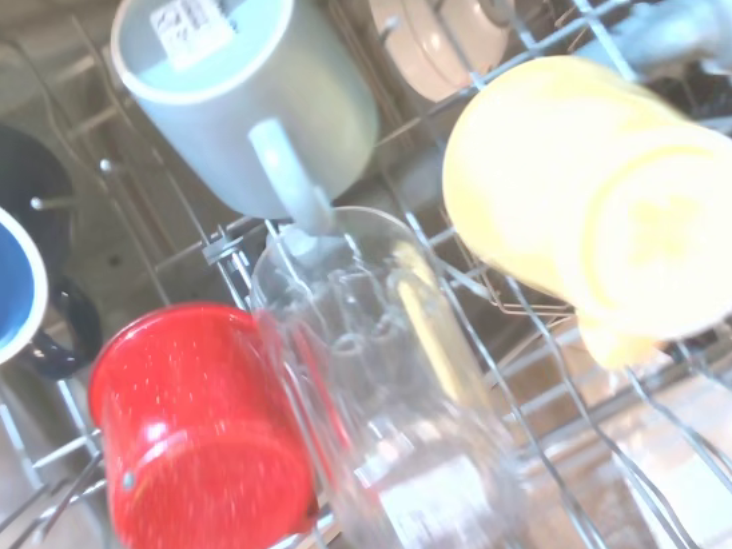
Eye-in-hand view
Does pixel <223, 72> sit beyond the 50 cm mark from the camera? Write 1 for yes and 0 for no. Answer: 0
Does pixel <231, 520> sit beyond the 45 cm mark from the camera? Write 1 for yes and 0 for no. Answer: 0
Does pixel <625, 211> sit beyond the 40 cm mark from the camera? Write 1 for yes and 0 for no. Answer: 0
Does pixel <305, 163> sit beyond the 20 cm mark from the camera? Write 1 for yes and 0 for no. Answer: 1
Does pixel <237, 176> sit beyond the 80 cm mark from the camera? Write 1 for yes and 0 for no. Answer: 0
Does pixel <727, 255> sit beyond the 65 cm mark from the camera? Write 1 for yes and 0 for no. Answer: 0
